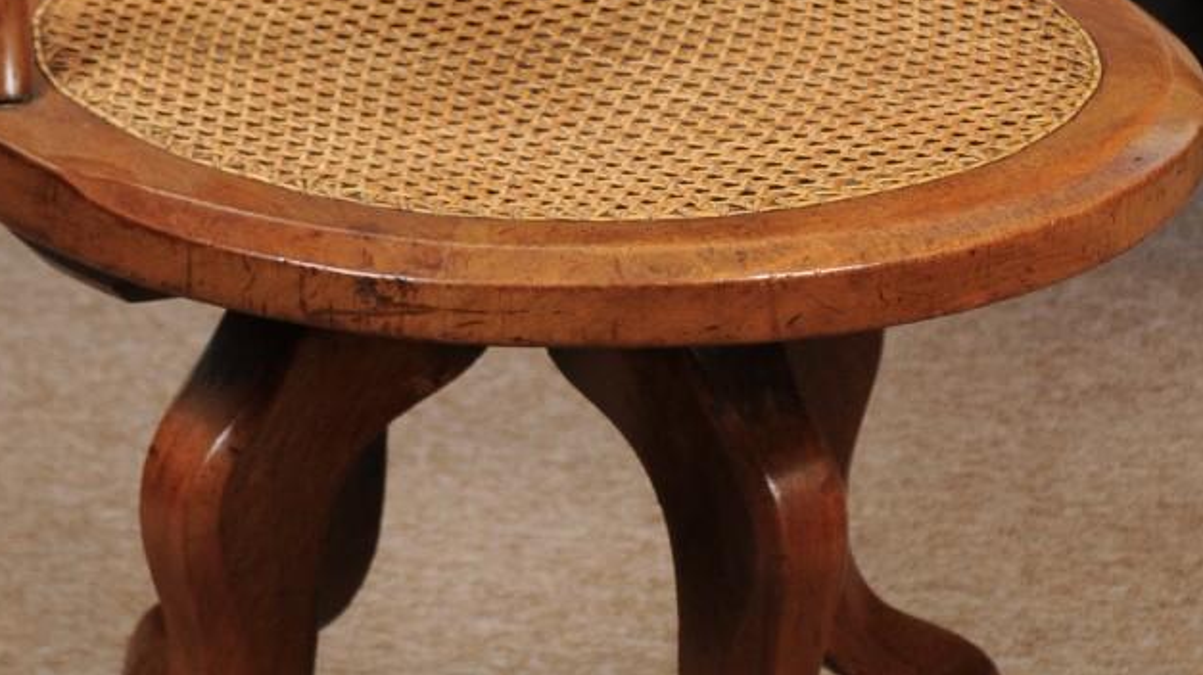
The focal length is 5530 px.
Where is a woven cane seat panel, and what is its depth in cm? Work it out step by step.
Position in the image: (563, 52)
Edge pixels: (47, 33), (1096, 71)
Apparent size = sqrt((1096 - 47)**2 + (71 - 33)**2) = 1050 px
True size ~ 40.8 cm
Depth = focal length * true size / apparent size = 5530 * 40.8 / 1050 = 214.9 cm
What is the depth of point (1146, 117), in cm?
209.1
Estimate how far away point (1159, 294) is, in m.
3.042
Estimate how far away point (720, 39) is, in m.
2.165
